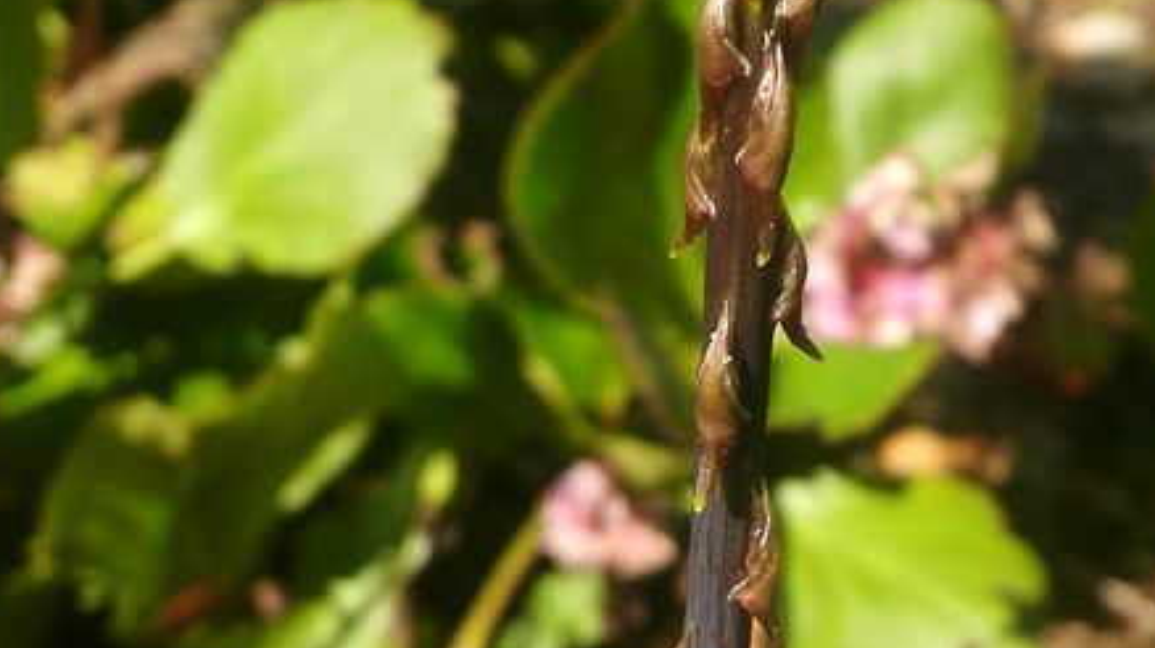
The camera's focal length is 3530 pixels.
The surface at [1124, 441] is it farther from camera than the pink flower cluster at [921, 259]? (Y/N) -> Y
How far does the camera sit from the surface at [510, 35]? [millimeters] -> 907
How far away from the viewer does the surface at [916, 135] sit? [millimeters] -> 800
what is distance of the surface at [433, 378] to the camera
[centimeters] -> 77.5
